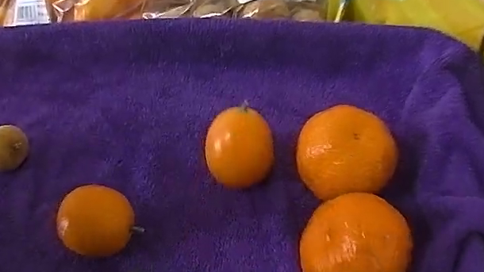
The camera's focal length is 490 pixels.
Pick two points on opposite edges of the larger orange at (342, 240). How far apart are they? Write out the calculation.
Real span ≈ 4.3 cm
Opposite edges: (305, 228), (411, 263)
Span in pixels = √((411 − 305)² + (263 − 228)²) = 112 px
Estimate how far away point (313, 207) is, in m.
0.220
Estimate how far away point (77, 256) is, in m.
0.218
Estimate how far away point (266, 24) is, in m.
0.274
